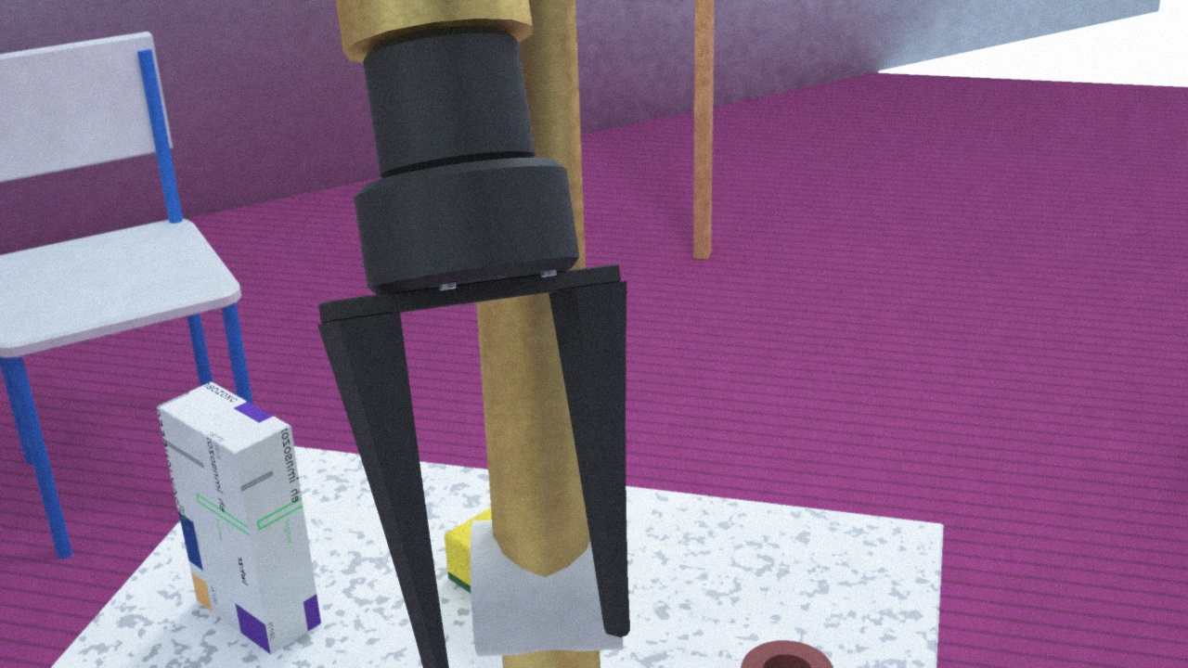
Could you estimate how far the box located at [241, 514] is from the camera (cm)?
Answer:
The depth is 87.9 centimeters.
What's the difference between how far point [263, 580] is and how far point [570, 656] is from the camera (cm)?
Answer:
12.9 centimeters farther.
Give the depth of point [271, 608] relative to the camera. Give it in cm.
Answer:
It's 91.7 centimeters away.
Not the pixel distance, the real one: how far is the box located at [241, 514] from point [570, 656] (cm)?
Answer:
Estimated: 24.7 centimeters.
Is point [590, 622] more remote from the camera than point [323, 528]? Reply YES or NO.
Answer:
NO
